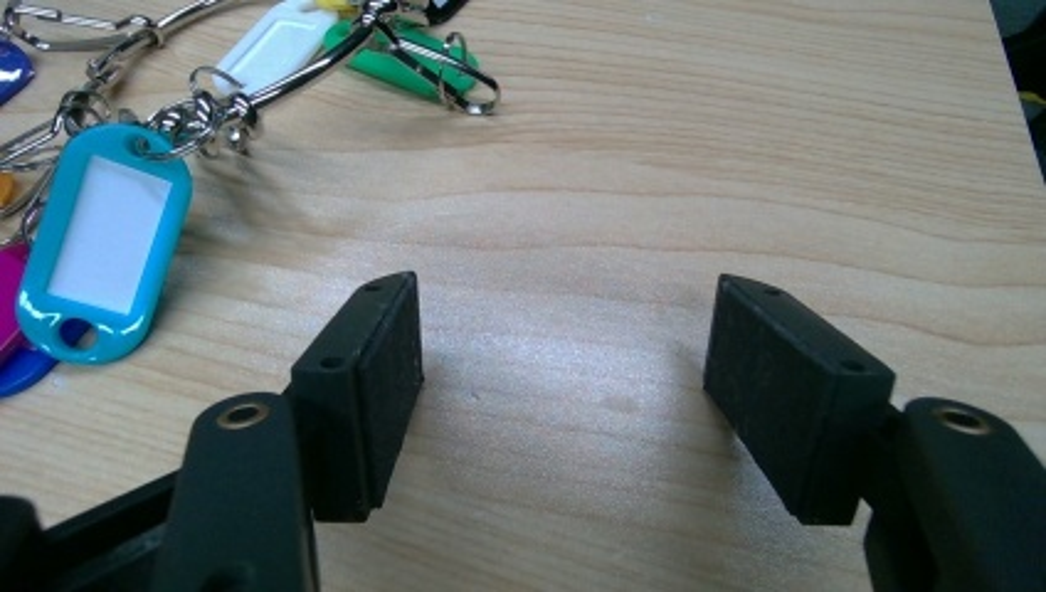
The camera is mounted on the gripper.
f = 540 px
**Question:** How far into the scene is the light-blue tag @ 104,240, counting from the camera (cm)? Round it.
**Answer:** 10 cm.

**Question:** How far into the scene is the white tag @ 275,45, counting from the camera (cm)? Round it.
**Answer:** 15 cm.

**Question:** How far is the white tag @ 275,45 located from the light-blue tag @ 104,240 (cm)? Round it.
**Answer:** 8 cm.

